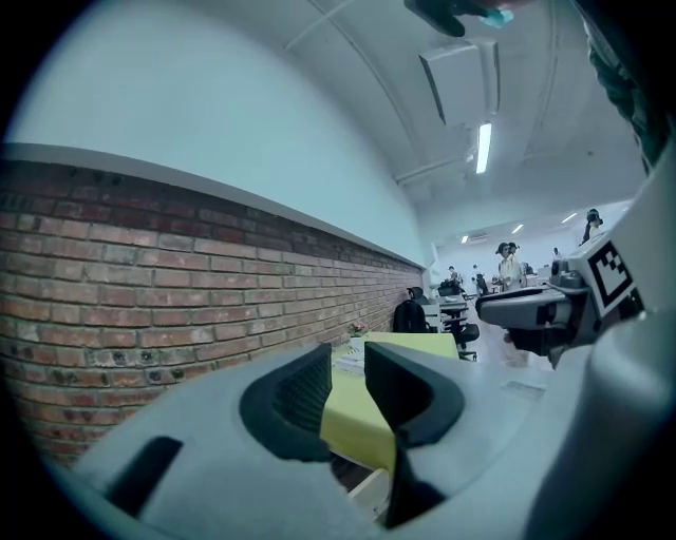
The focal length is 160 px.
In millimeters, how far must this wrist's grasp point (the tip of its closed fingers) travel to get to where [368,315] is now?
1190

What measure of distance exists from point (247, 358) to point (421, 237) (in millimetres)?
3993

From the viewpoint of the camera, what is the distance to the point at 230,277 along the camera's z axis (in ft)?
1.653

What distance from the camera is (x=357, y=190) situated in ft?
3.734

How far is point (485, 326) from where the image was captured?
2609 millimetres

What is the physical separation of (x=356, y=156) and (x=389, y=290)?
1.375 meters

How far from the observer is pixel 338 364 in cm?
62.0

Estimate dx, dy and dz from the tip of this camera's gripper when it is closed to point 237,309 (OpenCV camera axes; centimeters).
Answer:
(-38.6, 10.2, 39.2)

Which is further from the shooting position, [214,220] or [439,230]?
[439,230]

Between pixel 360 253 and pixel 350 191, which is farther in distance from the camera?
pixel 360 253

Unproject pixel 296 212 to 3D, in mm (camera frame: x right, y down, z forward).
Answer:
(-196, -232, 646)

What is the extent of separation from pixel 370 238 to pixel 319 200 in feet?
1.754

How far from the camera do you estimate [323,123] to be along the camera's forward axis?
0.906 meters

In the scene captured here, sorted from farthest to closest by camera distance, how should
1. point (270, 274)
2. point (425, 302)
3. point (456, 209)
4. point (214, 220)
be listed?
point (456, 209), point (425, 302), point (270, 274), point (214, 220)

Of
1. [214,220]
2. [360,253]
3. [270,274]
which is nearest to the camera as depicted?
[214,220]

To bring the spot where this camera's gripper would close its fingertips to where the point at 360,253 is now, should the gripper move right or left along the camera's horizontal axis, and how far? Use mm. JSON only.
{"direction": "right", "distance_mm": 145}

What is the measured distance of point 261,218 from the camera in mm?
637

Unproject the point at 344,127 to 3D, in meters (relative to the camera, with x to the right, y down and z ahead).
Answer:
(0.025, -1.284, 1.183)

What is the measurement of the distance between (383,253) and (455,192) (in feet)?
10.488

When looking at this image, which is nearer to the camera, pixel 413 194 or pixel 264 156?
pixel 264 156

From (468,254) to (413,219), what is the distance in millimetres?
3053

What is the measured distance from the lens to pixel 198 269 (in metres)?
0.417

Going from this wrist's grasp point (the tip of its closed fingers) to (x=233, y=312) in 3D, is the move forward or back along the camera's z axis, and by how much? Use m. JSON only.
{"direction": "forward", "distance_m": 0.381}

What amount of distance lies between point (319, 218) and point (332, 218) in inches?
3.93

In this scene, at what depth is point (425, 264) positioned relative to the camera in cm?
350.5

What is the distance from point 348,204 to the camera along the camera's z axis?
38.73 inches

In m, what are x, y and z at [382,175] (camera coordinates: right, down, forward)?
(0.516, -1.157, 1.824)
